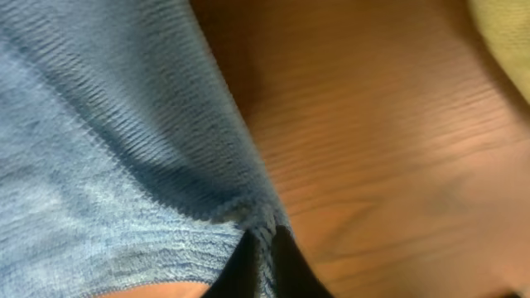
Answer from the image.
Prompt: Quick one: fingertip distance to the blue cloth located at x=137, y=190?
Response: 69mm

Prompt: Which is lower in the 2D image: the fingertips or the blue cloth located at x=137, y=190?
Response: the fingertips

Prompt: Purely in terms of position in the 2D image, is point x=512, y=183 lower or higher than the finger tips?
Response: higher

